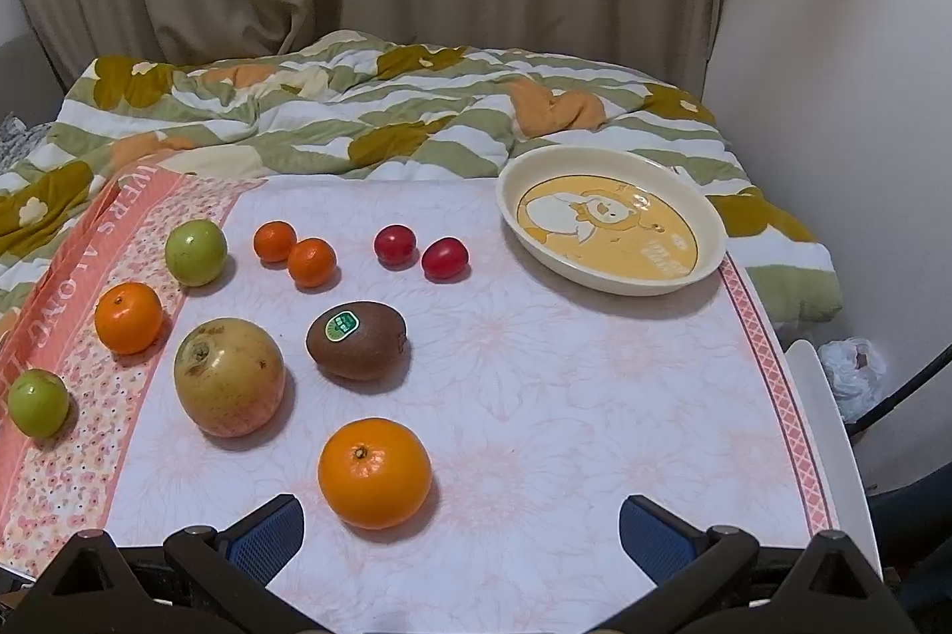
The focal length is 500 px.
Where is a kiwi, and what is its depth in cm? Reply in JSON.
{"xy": [359, 340], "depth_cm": 28.8}
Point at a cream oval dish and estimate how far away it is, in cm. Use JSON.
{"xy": [611, 220], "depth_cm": 40.9}
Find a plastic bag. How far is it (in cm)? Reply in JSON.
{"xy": [855, 370], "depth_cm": 64.7}
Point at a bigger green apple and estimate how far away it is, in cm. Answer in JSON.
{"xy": [197, 247], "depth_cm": 33.8}
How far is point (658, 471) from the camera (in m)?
0.28
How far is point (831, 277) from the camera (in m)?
0.53
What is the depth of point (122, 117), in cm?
83.8
